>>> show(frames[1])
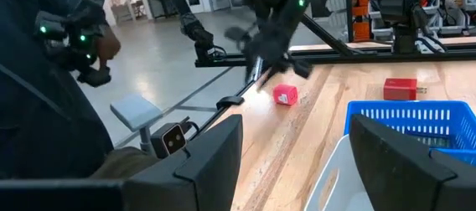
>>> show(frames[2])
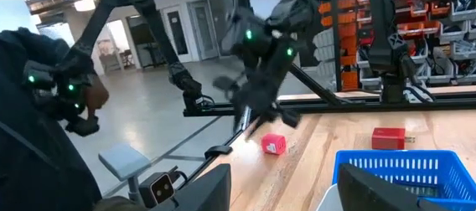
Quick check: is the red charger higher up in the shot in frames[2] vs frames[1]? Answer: No.
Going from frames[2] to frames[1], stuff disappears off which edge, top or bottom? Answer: Top.
